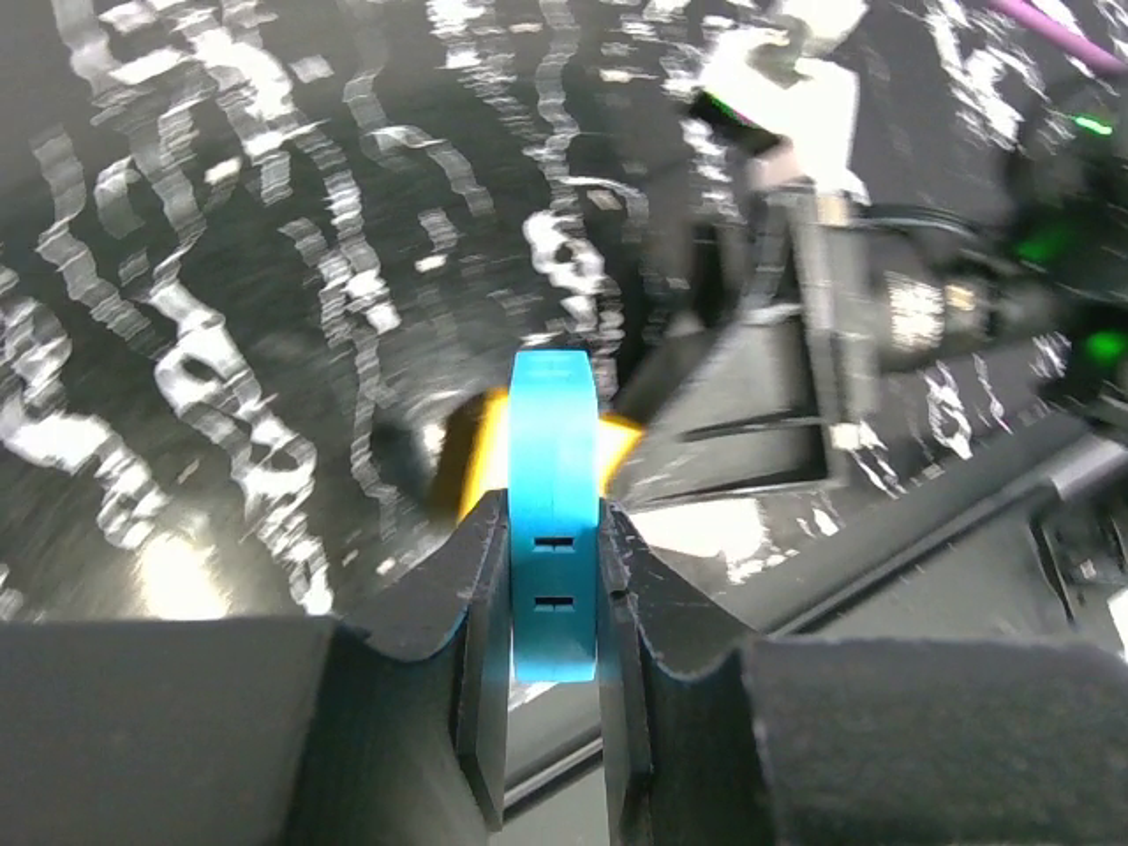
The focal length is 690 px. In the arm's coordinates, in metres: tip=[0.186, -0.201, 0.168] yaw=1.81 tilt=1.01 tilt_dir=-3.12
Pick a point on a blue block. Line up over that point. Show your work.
Blue block: at (554, 404)
Spot straight below the gripper: (440, 508)
Gap right in the picture ≈ -0.009 m, after correcting for the viewing angle (in raw pixels, the point is right of the landing spot)
Gap up in the picture ≈ 0.021 m
Picture right, in the arm's axes = (cos(yaw), sin(yaw)) = (cos(1.81), sin(1.81)) = (-0.237, 0.972)
Picture up, in the arm's axes = (-sin(yaw), cos(yaw)) = (-0.972, -0.237)
Move = gap right × picture right + gap up × picture up = -0.009 × (-0.237, 0.972) + 0.021 × (-0.972, -0.237) = (-0.018, -0.014) m
Goal = tip + move = (0.186, -0.201) + (-0.018, -0.014) = (0.168, -0.215) m
Distance to move = √((-0.018)² + (-0.014)²) = 0.023 m
Lined up before moving (within 0.02 m)? 0.023 ≥ 0.02, so no
